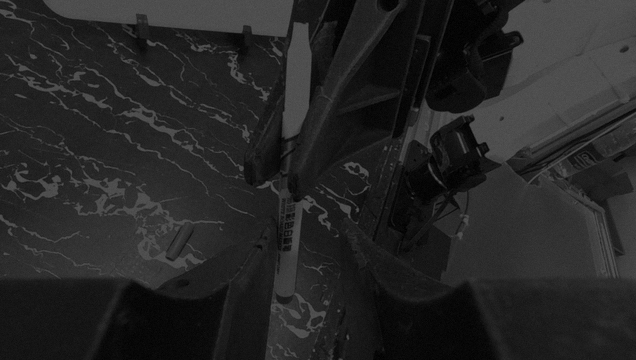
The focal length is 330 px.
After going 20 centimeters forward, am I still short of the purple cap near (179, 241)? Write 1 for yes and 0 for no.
0
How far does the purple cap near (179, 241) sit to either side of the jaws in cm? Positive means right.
-13.5
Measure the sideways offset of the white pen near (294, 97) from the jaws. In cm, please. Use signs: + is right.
-0.4
